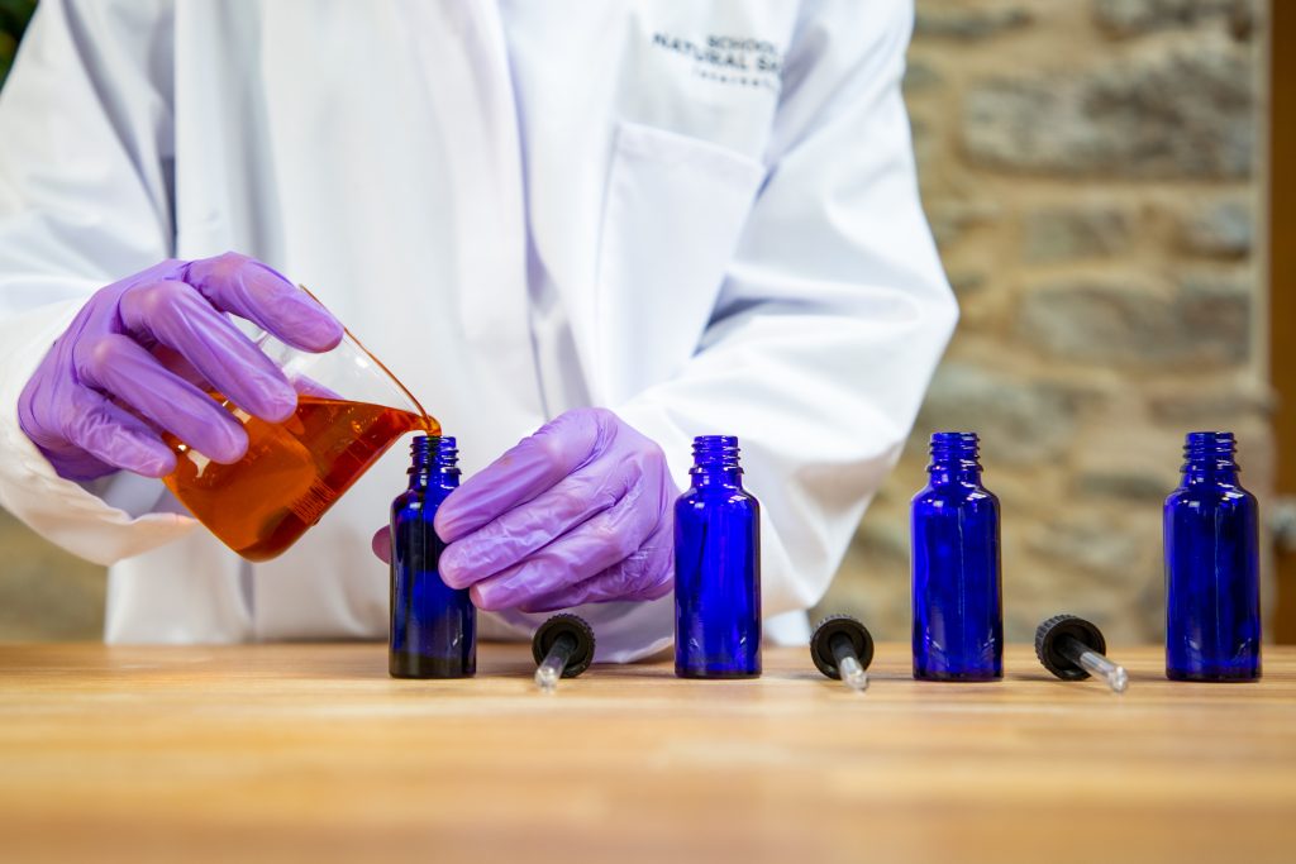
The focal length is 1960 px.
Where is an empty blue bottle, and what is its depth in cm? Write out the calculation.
Position in the image: (957, 568)
Endpoints: (954, 433), (959, 679)
Span in pixels = sqrt((959 - 954)**2 + (679 - 433)**2) = 246 px
Actual span ~ 8.2 cm
Distance = focal length * actual span / span in pixels = 1960 * 8.2 / 246 = 65.3 cm
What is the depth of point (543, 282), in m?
0.843
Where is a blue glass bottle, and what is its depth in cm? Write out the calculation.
Position in the image: (1210, 569)
Endpoints: (1210, 432), (1213, 681)
Span in pixels = sqrt((1213 - 1210)**2 + (681 - 432)**2) = 249 px
Actual span ~ 8.2 cm
Distance = focal length * actual span / span in pixels = 1960 * 8.2 / 249 = 64.5 cm
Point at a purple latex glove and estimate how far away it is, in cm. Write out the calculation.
Position in the image: (163, 367)
Endpoints: (29, 434), (309, 297)
Span in pixels = sqrt((309 - 29)**2 + (434 - 297)**2) = 312 px
Actual span ~ 10.9 cm
Distance = focal length * actual span / span in pixels = 1960 * 10.9 / 312 = 68.5 cm
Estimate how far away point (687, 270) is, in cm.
86.2
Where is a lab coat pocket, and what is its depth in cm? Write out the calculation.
Position in the image: (663, 252)
Endpoints: (625, 399), (690, 138)
Span in pixels = sqrt((690 - 625)**2 + (399 - 138)**2) = 269 px
Actual span ~ 11.9 cm
Distance = focal length * actual span / span in pixels = 1960 * 11.9 / 269 = 86.7 cm
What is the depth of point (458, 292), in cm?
83.3
